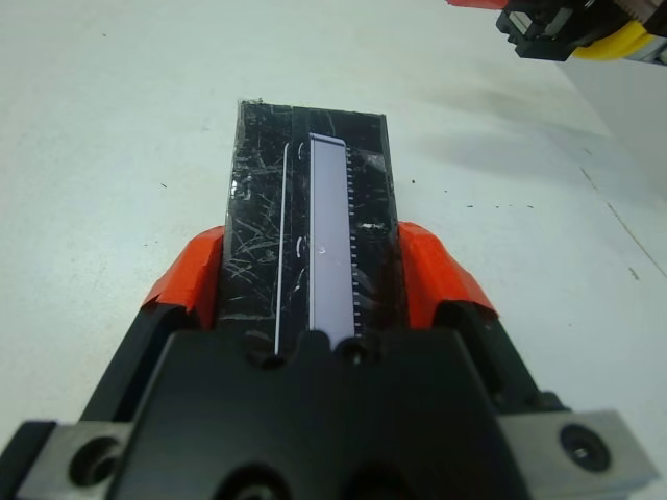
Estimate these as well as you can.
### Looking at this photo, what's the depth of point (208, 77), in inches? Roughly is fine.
Looks like 10in.

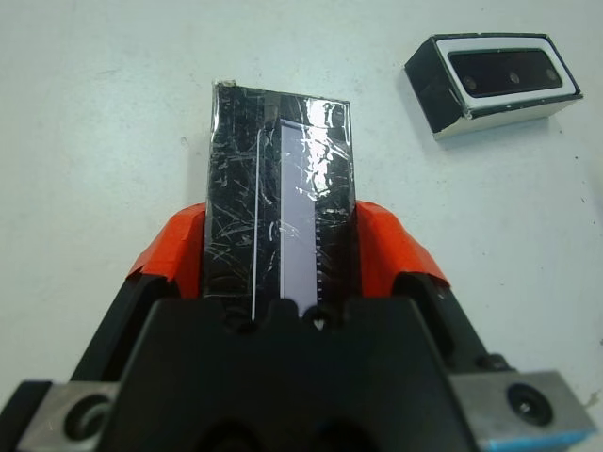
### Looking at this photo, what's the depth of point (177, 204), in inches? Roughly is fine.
Looks like 6in.

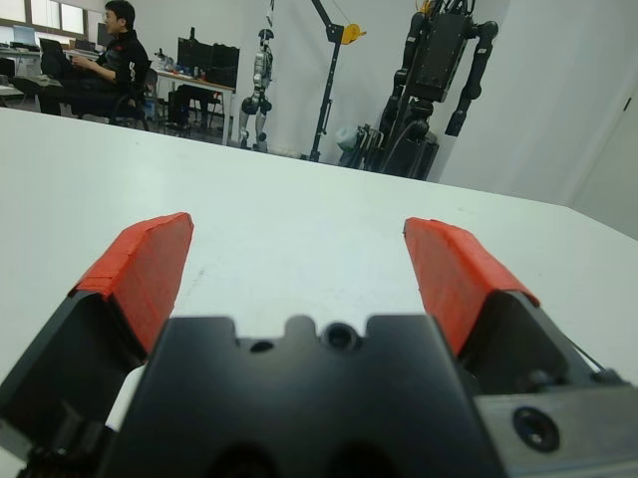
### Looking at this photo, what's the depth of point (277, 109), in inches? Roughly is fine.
Looks like 95in.

